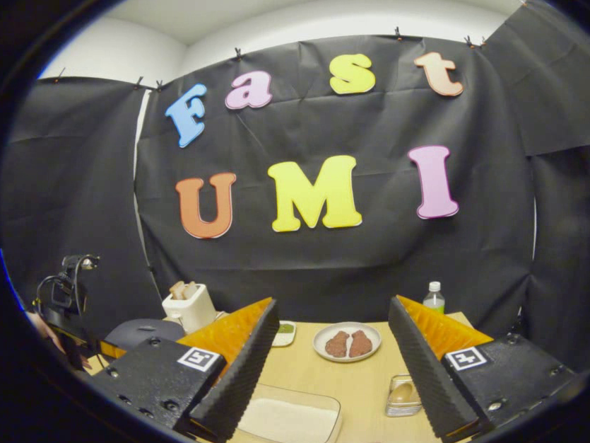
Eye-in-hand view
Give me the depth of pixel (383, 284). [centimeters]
Around 77.1 centimeters.
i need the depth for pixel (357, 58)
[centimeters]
73.1 centimeters, roughly.
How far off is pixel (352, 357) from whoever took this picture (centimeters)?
48.7 centimeters from the camera.
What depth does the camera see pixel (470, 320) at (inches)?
Somewhere near 25.3 inches.
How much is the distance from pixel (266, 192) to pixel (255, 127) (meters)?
Around 0.321 meters, point to point.
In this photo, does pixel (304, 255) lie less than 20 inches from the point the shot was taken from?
no
